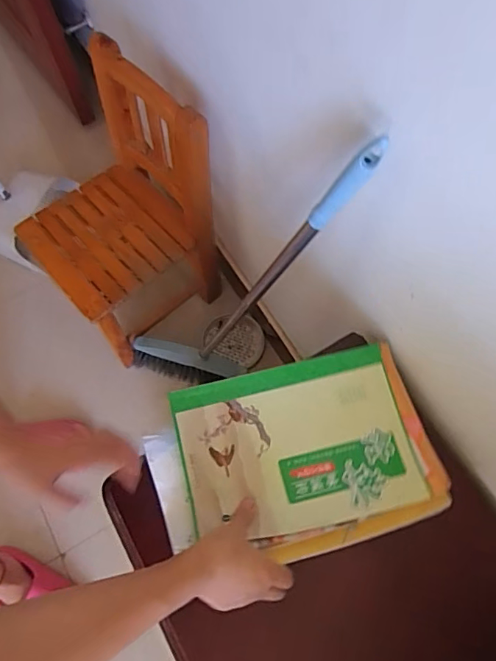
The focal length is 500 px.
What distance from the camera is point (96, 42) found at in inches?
31.96

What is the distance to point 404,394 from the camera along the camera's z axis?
23.90 inches

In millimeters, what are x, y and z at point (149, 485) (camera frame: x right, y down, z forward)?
(-115, 182, 586)

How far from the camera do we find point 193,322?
4.075 ft

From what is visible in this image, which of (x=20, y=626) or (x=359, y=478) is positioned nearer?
(x=20, y=626)

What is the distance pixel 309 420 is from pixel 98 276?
0.539 meters

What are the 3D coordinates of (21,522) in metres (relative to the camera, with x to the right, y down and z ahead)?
(-0.447, 0.379, 0.987)

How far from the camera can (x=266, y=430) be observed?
589 millimetres

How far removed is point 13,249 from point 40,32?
585 mm

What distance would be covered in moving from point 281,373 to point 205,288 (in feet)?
1.969

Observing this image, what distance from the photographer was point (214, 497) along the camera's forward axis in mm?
559

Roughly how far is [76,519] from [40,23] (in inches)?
47.44

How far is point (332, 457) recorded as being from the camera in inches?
22.78

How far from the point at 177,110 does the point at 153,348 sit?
19.34 inches

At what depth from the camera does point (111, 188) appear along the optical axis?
1021 millimetres

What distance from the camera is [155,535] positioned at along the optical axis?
1.863ft

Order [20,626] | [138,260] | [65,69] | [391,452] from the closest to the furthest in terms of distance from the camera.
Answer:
[20,626] → [391,452] → [138,260] → [65,69]

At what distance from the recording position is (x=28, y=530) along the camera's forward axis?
98.5 cm

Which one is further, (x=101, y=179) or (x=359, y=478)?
(x=101, y=179)

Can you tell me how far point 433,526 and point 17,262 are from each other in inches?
43.39

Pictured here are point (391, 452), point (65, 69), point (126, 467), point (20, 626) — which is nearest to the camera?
point (20, 626)

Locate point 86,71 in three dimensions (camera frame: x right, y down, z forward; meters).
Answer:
(-0.423, -0.679, 1.308)
